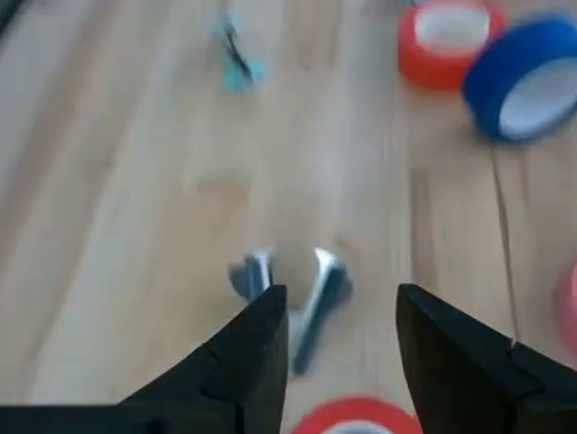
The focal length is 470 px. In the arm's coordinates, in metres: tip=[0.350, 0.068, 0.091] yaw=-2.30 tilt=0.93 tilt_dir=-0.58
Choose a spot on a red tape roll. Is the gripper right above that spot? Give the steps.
Red tape roll: pixel (354, 417)
Spot straight below the gripper: (381, 403)
Gap right in the picture ≈ -0.009 m
Gap up in the picture ≈ -0.009 m
Picture right, in the arm's axes = (cos(yaw), sin(yaw)) = (cos(-2.30), sin(-2.30)) = (-0.666, -0.746)
Picture up, in the arm's axes = (-sin(yaw), cos(yaw)) = (0.746, -0.666)
Move = gap right × picture right + gap up × picture up = -0.009 × (-0.666, -0.746) + (-0.009) × (0.746, -0.666) = (-0.001, 0.013) m
Goal = tip + move = (0.350, 0.068) + (-0.001, 0.013) = (0.349, 0.081) m
Length of the move = √((-0.001)² + 0.013²) = 0.013 m
Lined up (within 0.02 m)? 0.013 < 0.02, so yes
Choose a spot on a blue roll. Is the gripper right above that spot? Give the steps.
Blue roll: pixel (533, 77)
Spot straight below the gripper: (381, 403)
Gap right in the picture ≈ 0.082 m
Gap up in the picture ≈ 0.131 m
Picture right, in the arm's axes = (cos(yaw), sin(yaw)) = (cos(-2.30), sin(-2.30)) = (-0.666, -0.746)
Picture up, in the arm's axes = (-sin(yaw), cos(yaw)) = (0.746, -0.666)
Move = gap right × picture right + gap up × picture up = 0.082 × (-0.666, -0.746) + 0.131 × (0.746, -0.666) = (0.043, -0.148) m
Goal = tip + move = (0.350, 0.068) + (0.043, -0.148) = (0.393, -0.080) m
Length of the move = √(0.043² + (-0.148)²) = 0.154 m
Lined up (within 0.02 m)? 0.154 ≥ 0.02, so no
